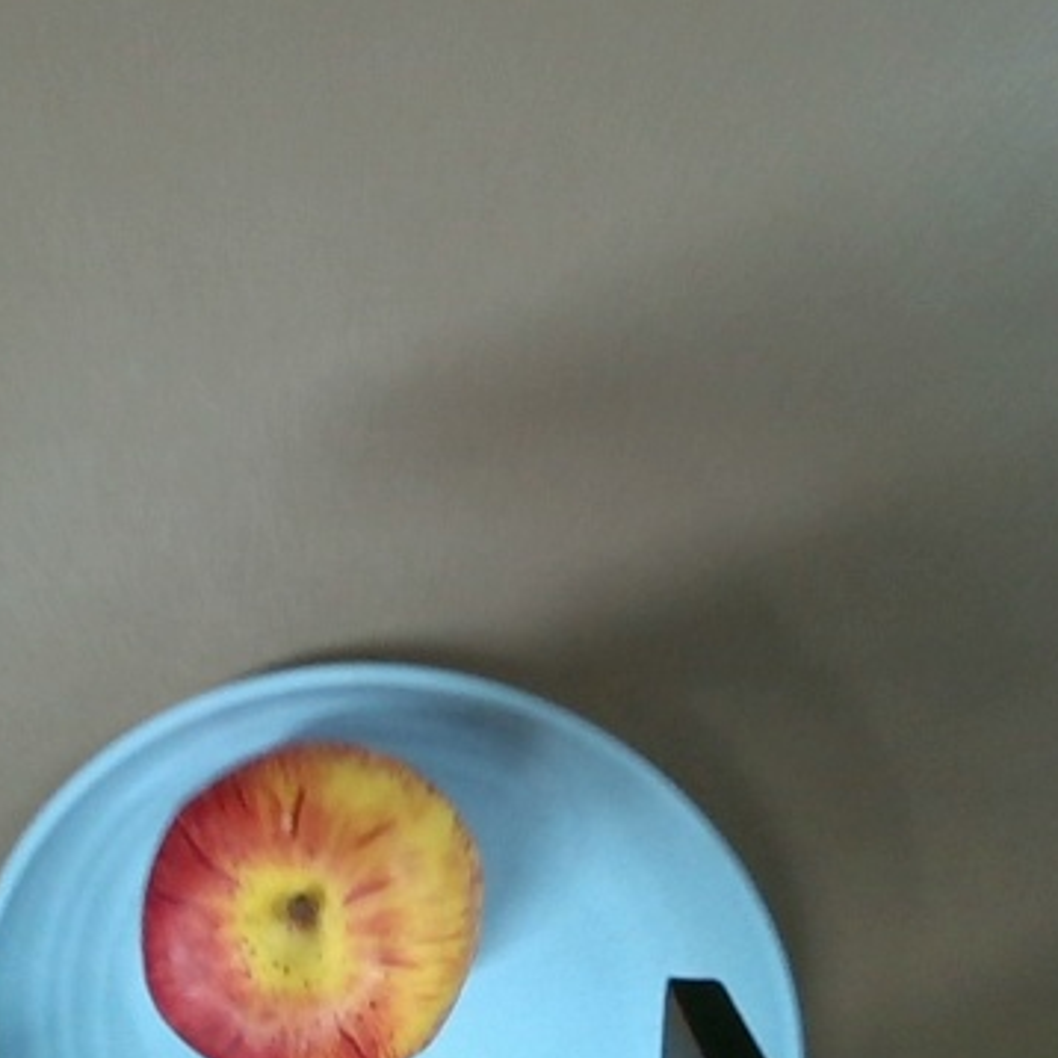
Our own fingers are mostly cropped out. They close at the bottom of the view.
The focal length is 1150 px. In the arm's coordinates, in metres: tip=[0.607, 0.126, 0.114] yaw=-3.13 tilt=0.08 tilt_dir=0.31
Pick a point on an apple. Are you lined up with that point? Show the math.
Apple: at (314, 882)
Spot straight below the gripper: (372, 892)
Error right in the picture ≈ -0.011 m
Error up in the picture ≈ 0.002 m
Picture right, in the arm's axes = (cos(yaw), sin(yaw)) = (cos(-3.13), sin(-3.13)) = (-1.000, -0.012)
Picture up, in the arm's axes = (-sin(yaw), cos(yaw)) = (0.012, -1.000)
Move = error right * picture right + error up * picture up = -0.011 * (-1.000, -0.012) + 0.002 * (0.012, -1.000) = (0.011, -0.002) m
Target = tip + move = (0.607, 0.126) + (0.011, -0.002) = (0.618, 0.124) m
Distance to move = sqrt(0.011^2 + (-0.002)^2) = 0.011 m
Lined up (within 0.02 m)? 0.011 < 0.02, so yes
